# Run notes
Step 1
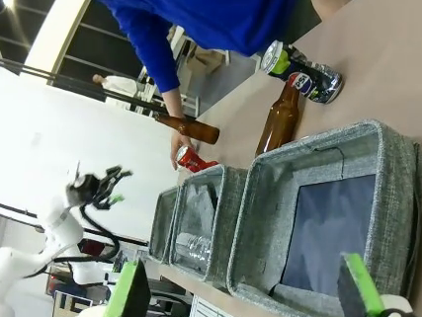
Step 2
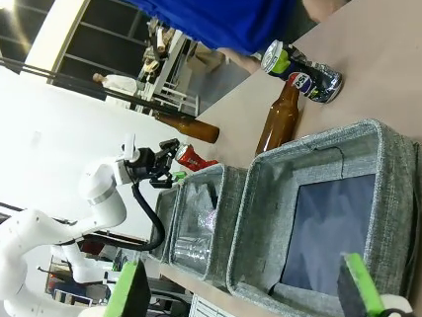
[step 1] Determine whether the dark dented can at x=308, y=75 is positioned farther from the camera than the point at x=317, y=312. yes
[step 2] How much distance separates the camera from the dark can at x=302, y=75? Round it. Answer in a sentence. Along the camera's viewing axis, the dark can at x=302, y=75 is 54 centimetres out.
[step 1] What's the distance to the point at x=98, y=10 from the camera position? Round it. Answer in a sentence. Along the camera's viewing axis, the point at x=98, y=10 is 469 centimetres out.
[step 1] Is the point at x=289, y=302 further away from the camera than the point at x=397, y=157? yes
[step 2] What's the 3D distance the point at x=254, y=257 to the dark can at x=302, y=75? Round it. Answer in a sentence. The distance separating the point at x=254, y=257 and the dark can at x=302, y=75 is roughly 30 centimetres.
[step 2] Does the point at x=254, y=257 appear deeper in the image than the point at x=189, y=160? no
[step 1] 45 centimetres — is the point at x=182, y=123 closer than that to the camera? no
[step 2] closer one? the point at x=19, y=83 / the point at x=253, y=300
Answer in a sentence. Looking at the point at x=19, y=83 and the point at x=253, y=300, what sits nearer the lens is the point at x=253, y=300.
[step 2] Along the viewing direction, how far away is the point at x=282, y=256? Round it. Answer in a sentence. The range from the camera to the point at x=282, y=256 is 54 centimetres.
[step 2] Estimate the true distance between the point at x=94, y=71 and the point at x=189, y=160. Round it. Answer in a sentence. The distance separating the point at x=94, y=71 and the point at x=189, y=160 is roughly 440 centimetres.
